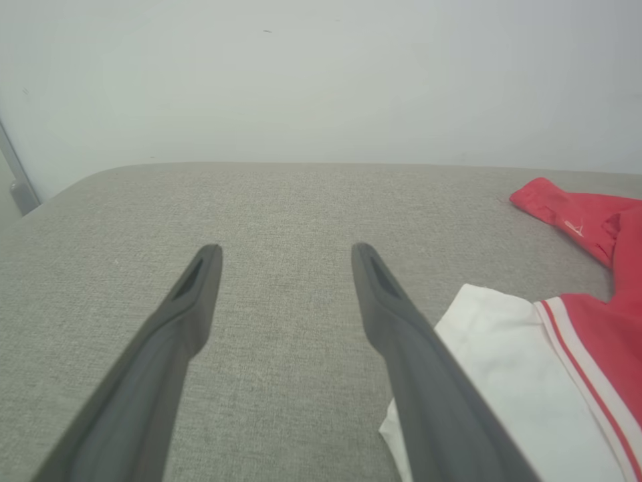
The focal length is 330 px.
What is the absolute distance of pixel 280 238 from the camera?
0.989 ft

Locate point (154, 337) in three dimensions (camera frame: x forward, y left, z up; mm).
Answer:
(67, 36, -21)

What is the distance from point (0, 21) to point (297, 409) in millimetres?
852

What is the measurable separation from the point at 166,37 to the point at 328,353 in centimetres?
61.8

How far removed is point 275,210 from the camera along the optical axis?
343mm

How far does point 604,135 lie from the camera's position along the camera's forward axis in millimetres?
618

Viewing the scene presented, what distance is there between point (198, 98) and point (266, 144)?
0.513 ft

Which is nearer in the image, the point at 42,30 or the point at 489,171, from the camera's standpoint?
the point at 489,171

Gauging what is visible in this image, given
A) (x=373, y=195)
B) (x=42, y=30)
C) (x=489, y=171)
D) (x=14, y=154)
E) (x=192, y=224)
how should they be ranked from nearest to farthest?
(x=192, y=224) < (x=373, y=195) < (x=489, y=171) < (x=42, y=30) < (x=14, y=154)

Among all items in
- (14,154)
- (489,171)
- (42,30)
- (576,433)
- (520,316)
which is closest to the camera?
(576,433)

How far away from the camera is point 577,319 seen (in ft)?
0.716

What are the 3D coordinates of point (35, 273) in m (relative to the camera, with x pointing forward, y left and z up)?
(0.270, 0.257, -0.030)

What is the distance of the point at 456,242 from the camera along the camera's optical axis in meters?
0.298

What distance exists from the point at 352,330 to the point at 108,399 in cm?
18.0

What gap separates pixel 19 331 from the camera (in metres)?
0.219

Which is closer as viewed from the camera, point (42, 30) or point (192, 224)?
point (192, 224)

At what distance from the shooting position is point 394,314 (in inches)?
3.08

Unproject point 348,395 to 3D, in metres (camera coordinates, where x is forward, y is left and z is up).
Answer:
(0.190, -0.015, -0.089)

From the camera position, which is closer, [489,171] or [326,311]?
[326,311]

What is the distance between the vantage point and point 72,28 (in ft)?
1.763

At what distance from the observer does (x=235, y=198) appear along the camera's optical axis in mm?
370

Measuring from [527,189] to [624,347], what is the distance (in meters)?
0.186

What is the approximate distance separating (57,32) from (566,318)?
84.7cm
